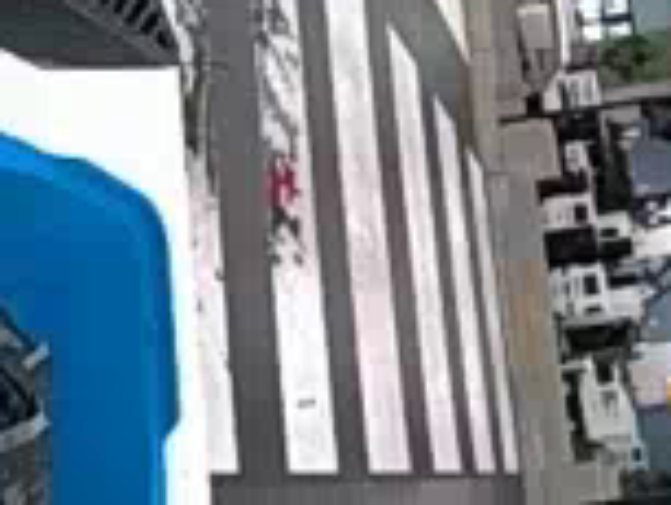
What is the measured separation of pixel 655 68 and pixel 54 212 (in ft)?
25.865

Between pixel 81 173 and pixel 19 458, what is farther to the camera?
pixel 81 173

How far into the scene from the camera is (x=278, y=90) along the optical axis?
10.541 feet

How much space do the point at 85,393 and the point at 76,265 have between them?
65 millimetres

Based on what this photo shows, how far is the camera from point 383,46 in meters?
4.659

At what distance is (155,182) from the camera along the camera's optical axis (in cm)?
70.1

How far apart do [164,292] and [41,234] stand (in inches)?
2.53

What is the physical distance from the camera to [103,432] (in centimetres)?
49.9

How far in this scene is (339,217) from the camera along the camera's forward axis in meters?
3.588

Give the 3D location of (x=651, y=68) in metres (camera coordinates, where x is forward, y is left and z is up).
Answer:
(7.717, -2.624, 1.546)

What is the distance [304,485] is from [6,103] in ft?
7.953

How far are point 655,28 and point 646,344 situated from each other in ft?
9.165

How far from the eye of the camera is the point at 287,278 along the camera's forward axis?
3.019 metres

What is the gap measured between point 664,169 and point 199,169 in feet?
21.039

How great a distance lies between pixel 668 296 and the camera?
836.3 centimetres

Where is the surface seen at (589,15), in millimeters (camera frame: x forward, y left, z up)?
(8006, -2168, 2021)

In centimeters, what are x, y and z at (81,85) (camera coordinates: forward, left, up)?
(63.5, 15.1, 10.1)

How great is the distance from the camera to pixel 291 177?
3.193 meters

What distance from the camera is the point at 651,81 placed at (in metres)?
7.700
